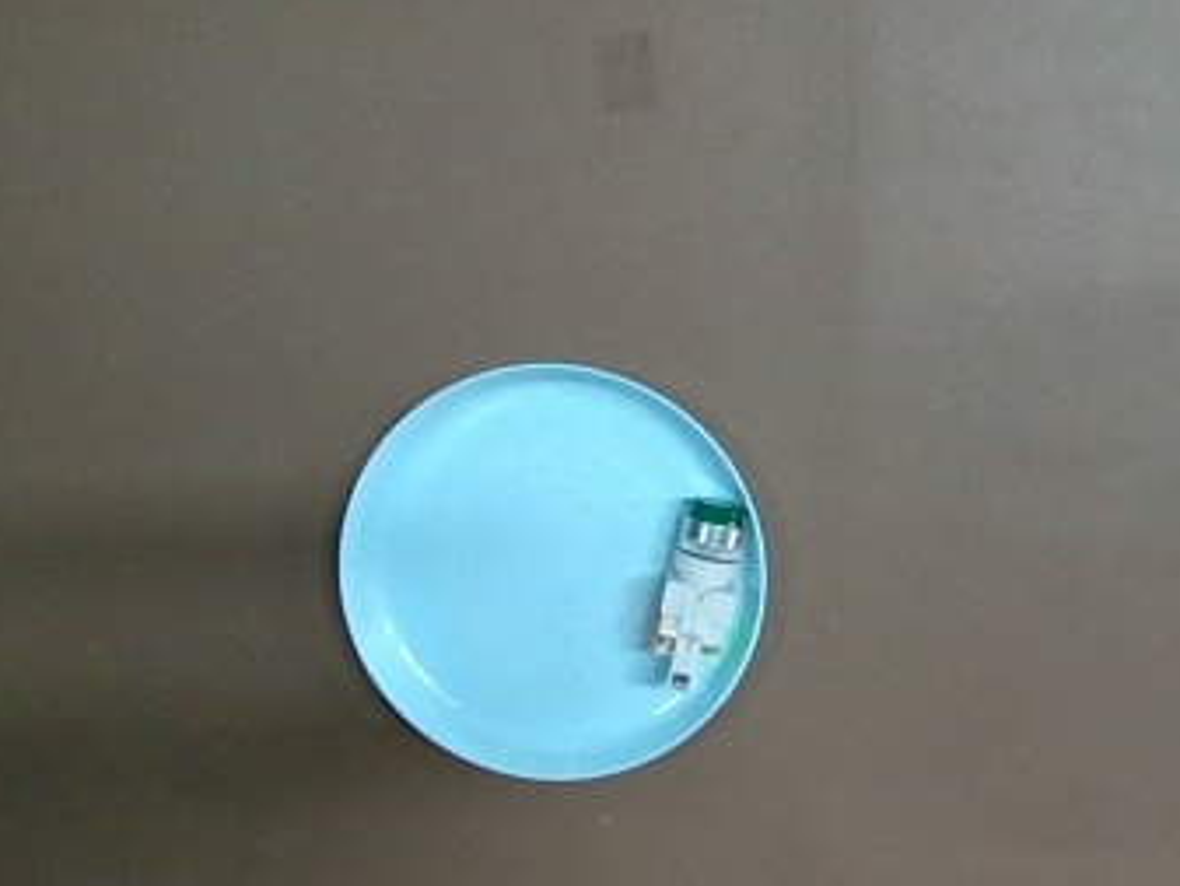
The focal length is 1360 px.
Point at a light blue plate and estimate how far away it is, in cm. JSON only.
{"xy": [505, 537], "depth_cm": 59.9}
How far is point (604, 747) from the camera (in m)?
0.61
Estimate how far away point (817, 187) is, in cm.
57.3
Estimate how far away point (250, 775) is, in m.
0.62
